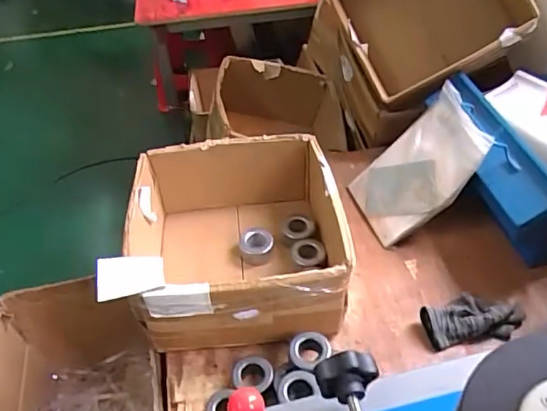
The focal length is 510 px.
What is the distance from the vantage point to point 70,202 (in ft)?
7.047

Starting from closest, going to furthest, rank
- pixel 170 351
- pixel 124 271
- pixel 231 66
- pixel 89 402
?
1. pixel 124 271
2. pixel 170 351
3. pixel 89 402
4. pixel 231 66

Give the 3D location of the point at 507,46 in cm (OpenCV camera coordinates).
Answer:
(44.2, -30.0, 95.7)

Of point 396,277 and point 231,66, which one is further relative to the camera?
point 231,66

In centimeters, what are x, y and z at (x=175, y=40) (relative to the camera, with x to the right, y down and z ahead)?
(-49.0, -82.5, 254.2)

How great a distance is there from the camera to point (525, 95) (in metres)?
0.964

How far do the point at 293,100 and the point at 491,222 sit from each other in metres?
0.707

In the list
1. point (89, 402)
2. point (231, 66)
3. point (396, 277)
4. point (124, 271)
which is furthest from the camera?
point (231, 66)

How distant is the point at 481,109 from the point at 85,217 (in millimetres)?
1687

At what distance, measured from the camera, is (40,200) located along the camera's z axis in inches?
83.65

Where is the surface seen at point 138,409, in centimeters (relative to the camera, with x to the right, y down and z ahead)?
(-27.5, 41.5, 103.4)

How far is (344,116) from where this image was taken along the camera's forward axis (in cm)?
133.9

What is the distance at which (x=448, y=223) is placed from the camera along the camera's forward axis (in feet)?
3.029

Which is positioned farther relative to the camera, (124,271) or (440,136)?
(440,136)

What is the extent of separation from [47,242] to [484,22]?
171.1 centimetres

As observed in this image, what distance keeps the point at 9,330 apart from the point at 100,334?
0.572 feet

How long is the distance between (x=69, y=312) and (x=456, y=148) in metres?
0.778

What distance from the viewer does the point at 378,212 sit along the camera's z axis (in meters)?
0.992

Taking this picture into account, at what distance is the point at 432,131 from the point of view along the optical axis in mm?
948

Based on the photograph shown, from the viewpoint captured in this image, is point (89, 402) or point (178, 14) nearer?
point (89, 402)

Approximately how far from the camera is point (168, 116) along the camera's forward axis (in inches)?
99.95

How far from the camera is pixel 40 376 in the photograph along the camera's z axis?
102.6cm

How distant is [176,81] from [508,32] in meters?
1.713
